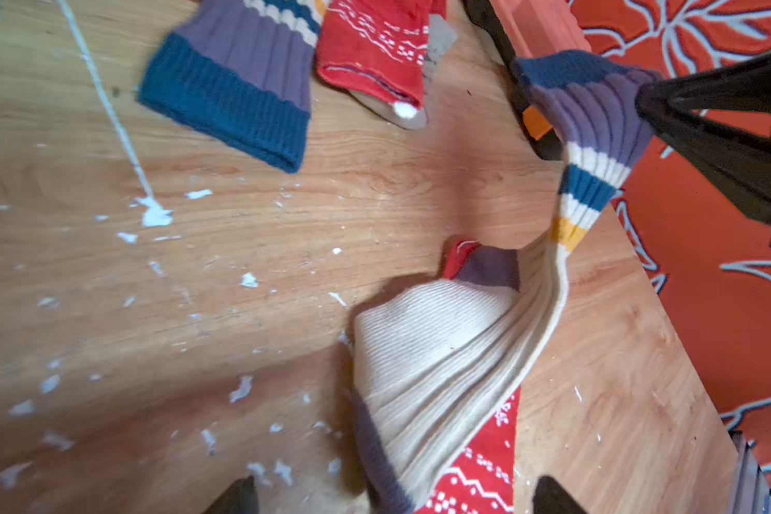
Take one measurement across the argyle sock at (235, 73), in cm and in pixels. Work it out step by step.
Physical size ≈ 7.8 cm
Edge pixels: (150, 60), (308, 85)
Apparent size = √((308 − 150)² + (85 − 60)²) = 160 px
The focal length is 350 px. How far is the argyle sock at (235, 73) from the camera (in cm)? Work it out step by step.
Distance from the camera = focal length × physical size / apparent size = 350 × 7.8 / 160 = 17.1 cm
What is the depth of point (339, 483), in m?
0.14
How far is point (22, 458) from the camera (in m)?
0.10
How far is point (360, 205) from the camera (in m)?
0.21
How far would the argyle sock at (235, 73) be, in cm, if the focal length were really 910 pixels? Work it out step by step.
Distance from the camera = focal length × physical size / apparent size = 910 × 7.8 / 160 = 44.4 cm
